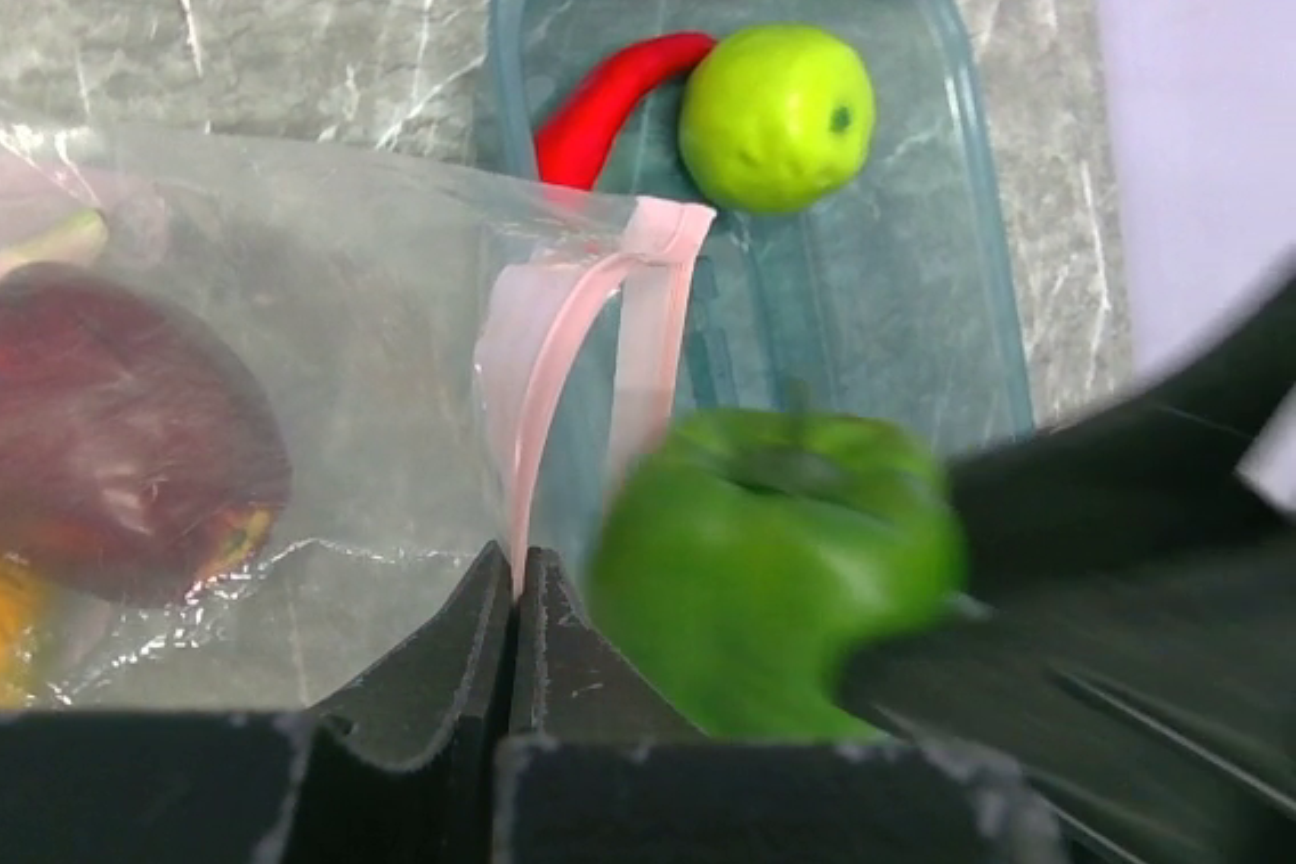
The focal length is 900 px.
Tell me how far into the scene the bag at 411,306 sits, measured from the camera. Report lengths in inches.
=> It's 13 in away.
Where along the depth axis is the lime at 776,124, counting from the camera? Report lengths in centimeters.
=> I'd say 35 cm.
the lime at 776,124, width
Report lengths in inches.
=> I'd estimate 3 in.
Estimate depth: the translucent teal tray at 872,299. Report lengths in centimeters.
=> Roughly 47 cm.
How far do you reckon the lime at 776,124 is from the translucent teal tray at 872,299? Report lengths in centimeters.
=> Best guess: 16 cm.
